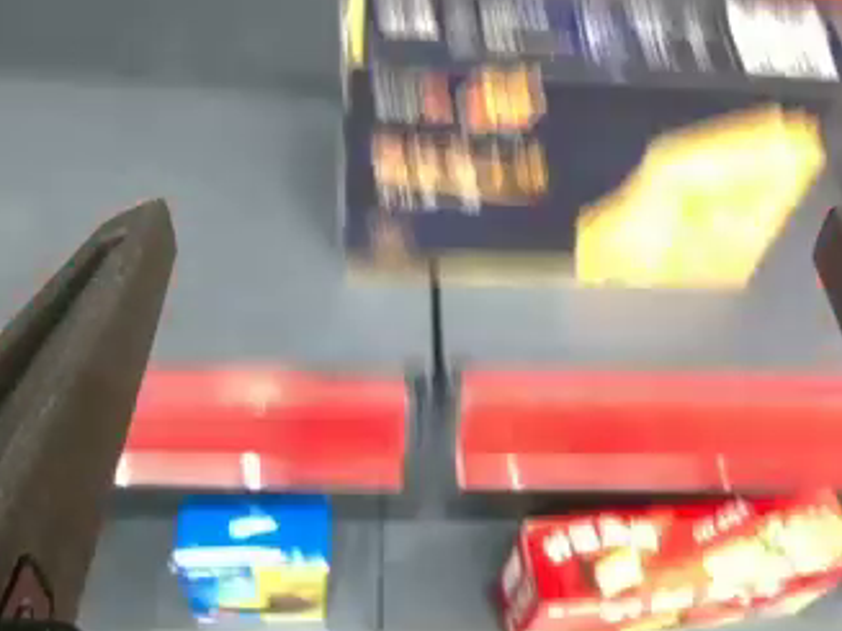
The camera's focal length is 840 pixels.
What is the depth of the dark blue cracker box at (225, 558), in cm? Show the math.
Actual size: about 9.9 cm
Edge pixels: (171, 558), (328, 558)
Size in the image = 328 - 171 = 157 px
Distance = focal length * actual size / size in the image = 840 * 9.9 / 157 = 53.0 cm
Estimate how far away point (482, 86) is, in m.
0.249
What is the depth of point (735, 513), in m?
0.588
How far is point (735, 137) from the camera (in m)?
0.268
